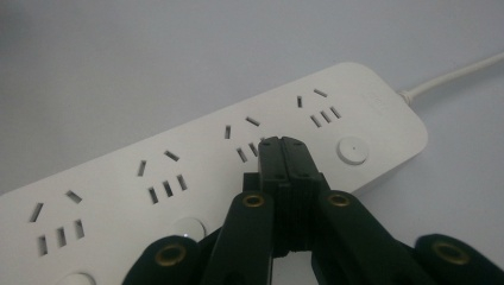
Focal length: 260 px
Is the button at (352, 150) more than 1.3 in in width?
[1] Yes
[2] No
[2]

